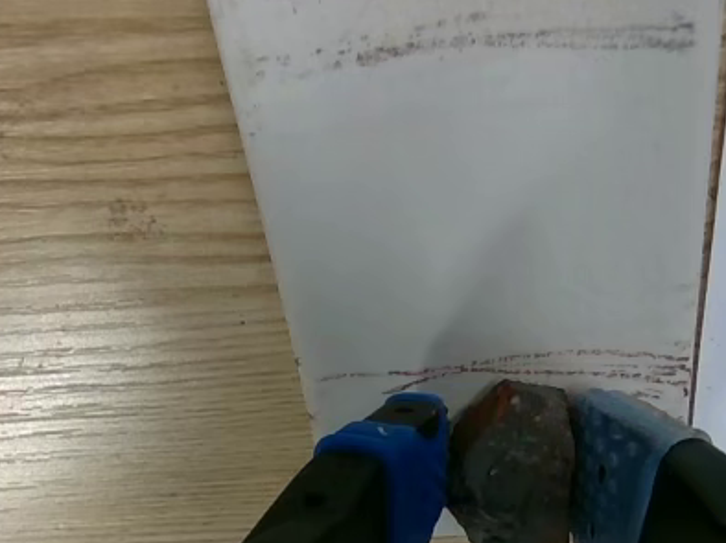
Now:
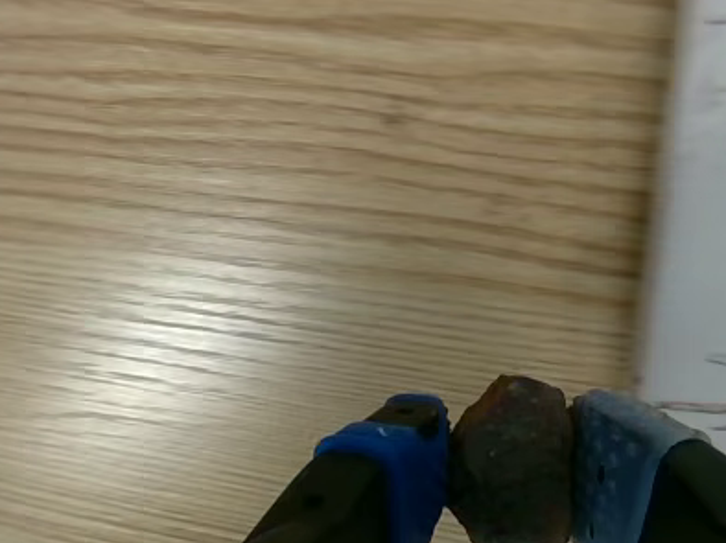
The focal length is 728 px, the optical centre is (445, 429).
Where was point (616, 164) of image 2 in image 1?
[222, 150]
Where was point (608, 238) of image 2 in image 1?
[240, 225]
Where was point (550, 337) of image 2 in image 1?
[222, 335]
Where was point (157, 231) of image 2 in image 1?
out of view
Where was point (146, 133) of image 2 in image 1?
out of view
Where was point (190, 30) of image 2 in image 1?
out of view
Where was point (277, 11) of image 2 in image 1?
out of view
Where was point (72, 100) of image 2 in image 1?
out of view
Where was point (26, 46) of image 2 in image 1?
out of view
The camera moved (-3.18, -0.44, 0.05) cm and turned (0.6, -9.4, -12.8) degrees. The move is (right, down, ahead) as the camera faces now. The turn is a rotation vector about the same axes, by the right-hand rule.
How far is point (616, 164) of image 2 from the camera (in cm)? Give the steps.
In image 1: (222, 150)
Lens distortion: small
Without the rotation = (222, 150) rotated by (-0.6, 9.4, 12.8) degrees = (411, 138)
Parallax in x = 411 - 616 = -205 px
Pixels from centre = 411 - 445 = -34 px
Depth = (focal length · move right - pixels from centre · move ahead) / parallax = (728 · (-3.18) - (-34) · 0.05) / (-205) = (-2315.04 - (-1.7)) / (-205) = -2313.34 / (-205) = 11.3 cm
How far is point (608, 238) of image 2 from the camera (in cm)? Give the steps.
In image 1: (240, 225)
Lens distortion: small
Without the rotation = (240, 225) rotated by (-0.6, 9.4, 12.8) degrees = (411, 212)
Parallax in x = 411 - 608 = -197 px
Pixels from centre = 411 - 445 = -34 px
Depth = (focal length · move right - pixels from centre · move ahead) / parallax = (728 · (-3.18) - (-34) · 0.05) / (-197) = (-2315.04 - (-1.7)) / (-197) = -2313.34 / (-197) = 11.7 cm
